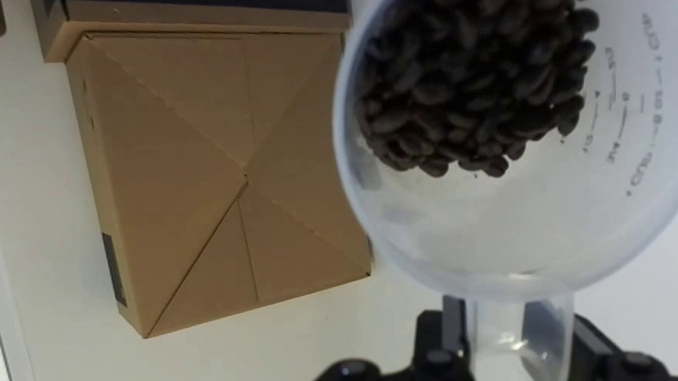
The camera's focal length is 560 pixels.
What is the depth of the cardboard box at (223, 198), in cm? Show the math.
Physical size ≈ 55.9 cm
Opposite edges: (201, 35), (239, 312)
Apparent size = √((239 − 201)² + (312 − 35)²) = 280 px
Distance = focal length × physical size / apparent size = 560 × 55.9 / 280 = 111.8 cm
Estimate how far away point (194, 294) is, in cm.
115.5
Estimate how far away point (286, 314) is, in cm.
155.0
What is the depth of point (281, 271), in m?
1.264
